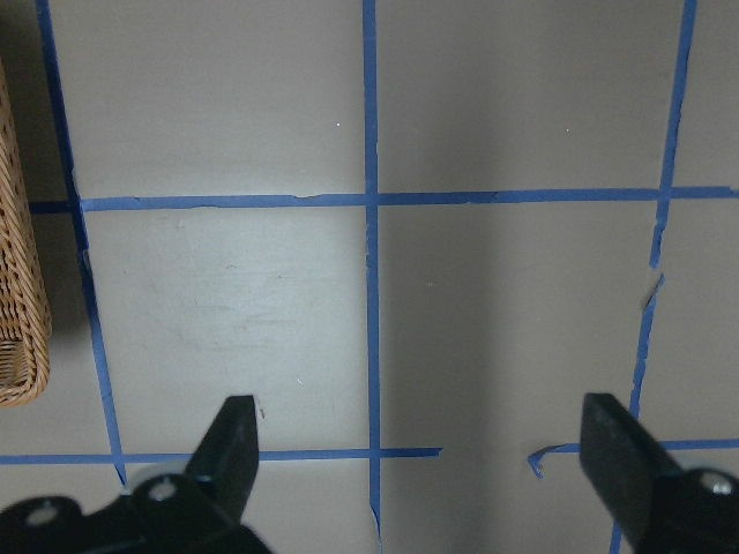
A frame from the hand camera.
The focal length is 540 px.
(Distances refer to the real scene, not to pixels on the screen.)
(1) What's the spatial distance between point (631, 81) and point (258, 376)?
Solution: 0.379 m
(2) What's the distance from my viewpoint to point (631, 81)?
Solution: 0.402 m
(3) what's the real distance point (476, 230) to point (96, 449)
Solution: 0.388 m
